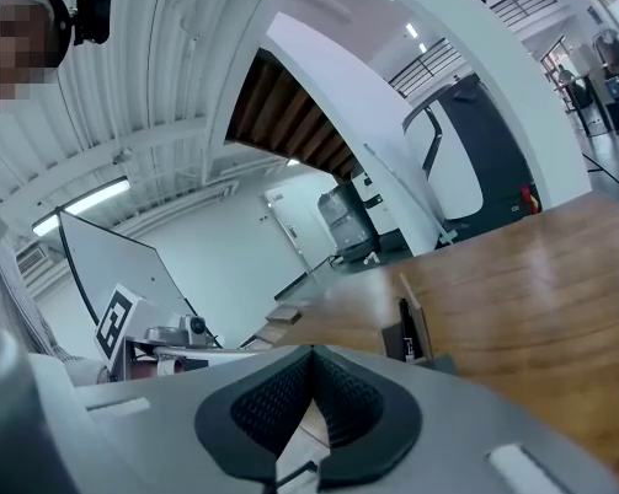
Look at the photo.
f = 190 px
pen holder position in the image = (412, 339)
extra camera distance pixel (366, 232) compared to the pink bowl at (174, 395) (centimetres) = Not found.
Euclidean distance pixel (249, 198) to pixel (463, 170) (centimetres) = 347.6
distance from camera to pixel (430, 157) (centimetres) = 107.5
